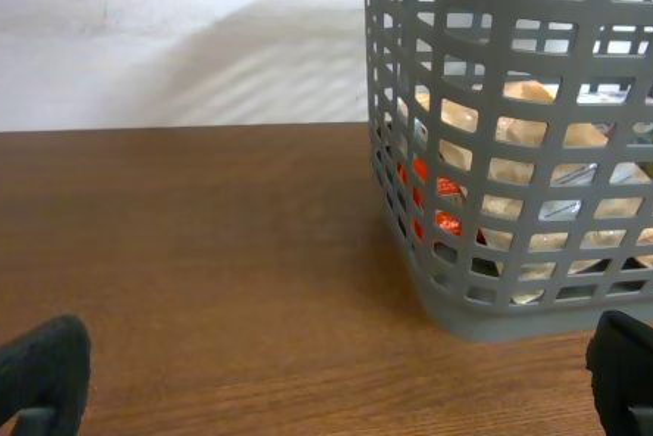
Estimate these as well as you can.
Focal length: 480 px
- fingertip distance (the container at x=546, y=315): 28 centimetres
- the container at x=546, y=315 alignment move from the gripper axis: 13 centimetres right / 16 centimetres down
